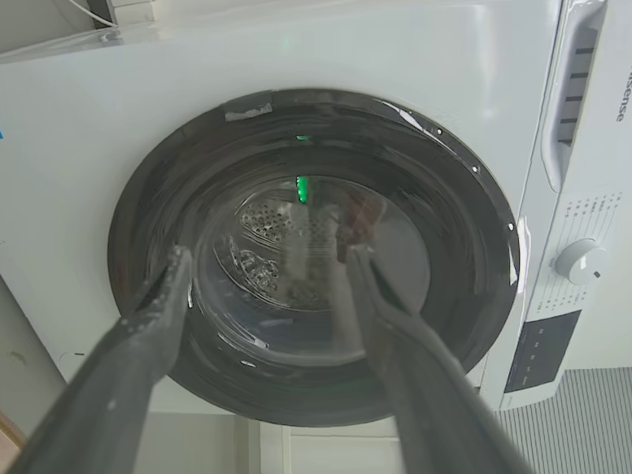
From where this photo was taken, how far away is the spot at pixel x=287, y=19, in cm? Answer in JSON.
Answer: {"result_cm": 37.7}
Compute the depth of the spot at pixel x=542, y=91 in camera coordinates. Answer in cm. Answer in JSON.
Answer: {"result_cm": 41.2}
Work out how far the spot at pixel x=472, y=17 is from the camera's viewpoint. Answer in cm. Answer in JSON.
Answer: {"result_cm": 37.0}
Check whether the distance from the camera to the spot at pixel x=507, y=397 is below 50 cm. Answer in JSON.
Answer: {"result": false}
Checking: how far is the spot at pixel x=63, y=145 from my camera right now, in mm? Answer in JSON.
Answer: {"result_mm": 450}
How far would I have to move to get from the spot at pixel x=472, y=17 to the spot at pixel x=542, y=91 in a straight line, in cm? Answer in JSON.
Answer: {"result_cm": 10.7}
